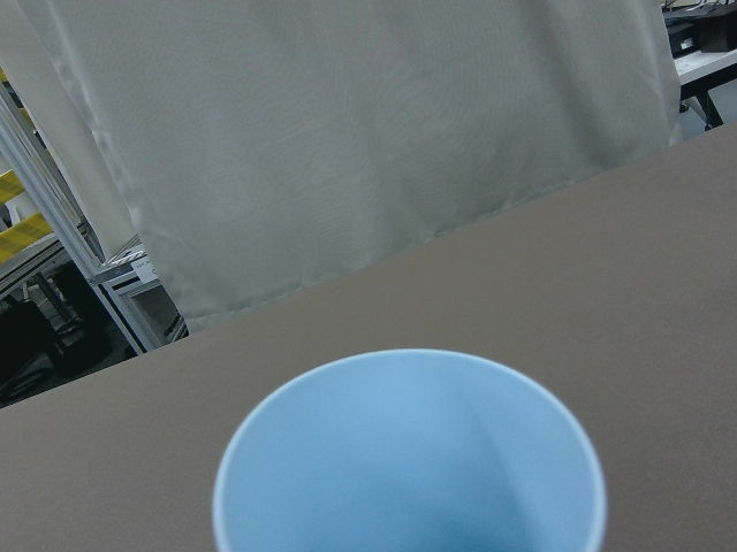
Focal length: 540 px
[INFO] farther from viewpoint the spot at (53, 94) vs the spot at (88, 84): the spot at (53, 94)
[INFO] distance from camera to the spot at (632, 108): 0.969 meters
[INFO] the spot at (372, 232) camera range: 1.061 meters
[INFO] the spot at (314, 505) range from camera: 0.159 meters
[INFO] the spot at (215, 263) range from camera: 1.077 meters
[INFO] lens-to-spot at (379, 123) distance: 0.992 meters
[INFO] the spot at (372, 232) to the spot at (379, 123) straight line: 0.209 meters
